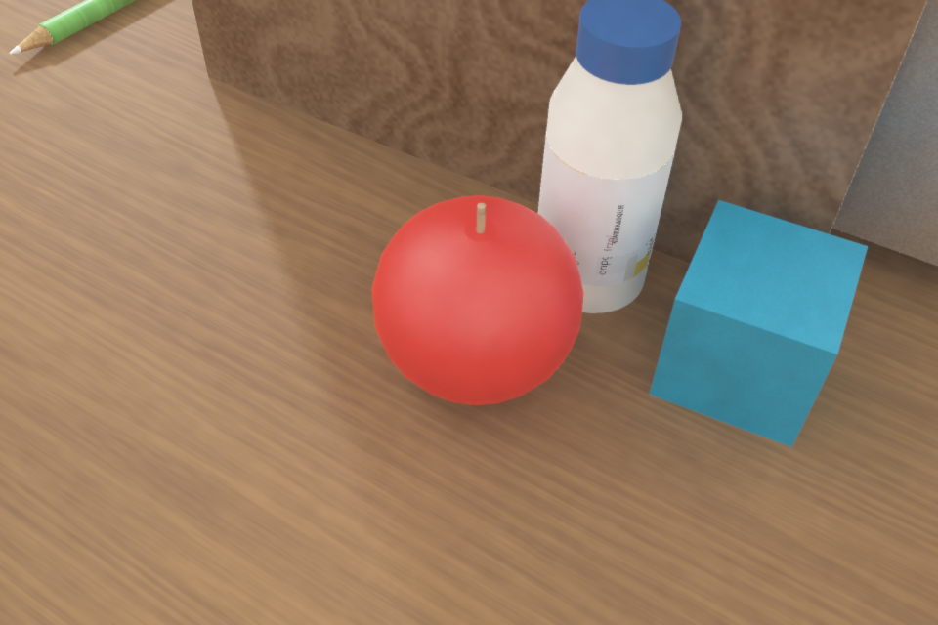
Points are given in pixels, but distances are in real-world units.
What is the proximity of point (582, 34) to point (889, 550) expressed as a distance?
0.18 metres

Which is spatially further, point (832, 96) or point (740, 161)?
point (740, 161)

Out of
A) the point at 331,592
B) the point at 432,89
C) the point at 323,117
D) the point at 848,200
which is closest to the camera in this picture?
the point at 331,592

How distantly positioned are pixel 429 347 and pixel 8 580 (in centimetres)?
14.1

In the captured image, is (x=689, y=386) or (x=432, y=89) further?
(x=432, y=89)

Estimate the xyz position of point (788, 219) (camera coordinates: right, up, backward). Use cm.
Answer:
(11.1, 3.3, -34.2)

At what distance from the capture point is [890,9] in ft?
0.91

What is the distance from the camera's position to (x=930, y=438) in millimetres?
328

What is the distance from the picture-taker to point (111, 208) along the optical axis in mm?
392

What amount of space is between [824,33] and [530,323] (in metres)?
0.12

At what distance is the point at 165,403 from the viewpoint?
0.33 meters

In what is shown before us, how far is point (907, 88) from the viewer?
318 millimetres

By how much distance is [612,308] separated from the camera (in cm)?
36.1

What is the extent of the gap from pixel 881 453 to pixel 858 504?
0.075 ft

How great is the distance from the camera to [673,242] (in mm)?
376

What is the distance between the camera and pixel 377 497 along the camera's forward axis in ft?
1.01

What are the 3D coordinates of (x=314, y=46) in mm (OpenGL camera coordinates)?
(-63, 109, -402)
